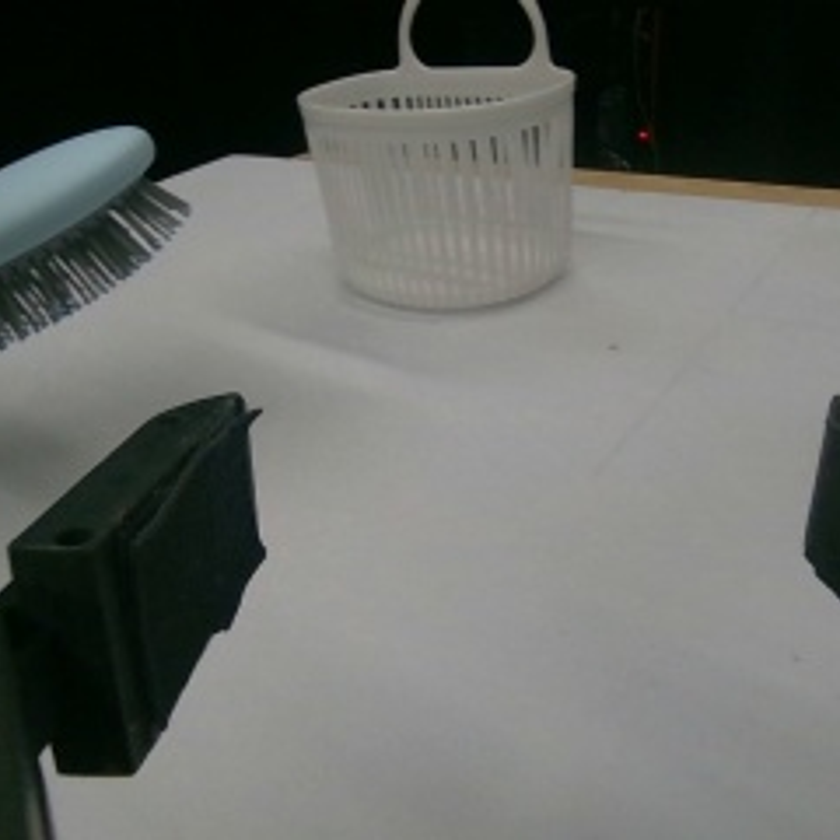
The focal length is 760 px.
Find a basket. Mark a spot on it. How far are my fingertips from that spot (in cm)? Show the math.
Where the fingertips would meet: at (531, 464), depth ≈ 11.2 cm
Basket: at (439, 145), depth ≈ 31.3 cm
Ahead = object depth − fingertip depth = 31.3 − 11.2 = 20.1 cm
Right of the fingertips ≈ -2.2 cm
Down from the fingertips ≈ -12.0 cm
Total distance = √(ahead² + right² + down²) = √(20.1² + (-2.2)² + (-12.0)²) = 23.5 cm
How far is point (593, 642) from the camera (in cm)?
19.3
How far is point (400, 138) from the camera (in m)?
0.316
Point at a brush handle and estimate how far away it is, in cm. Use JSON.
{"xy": [15, 211], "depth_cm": 22.2}
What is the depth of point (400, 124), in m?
0.311
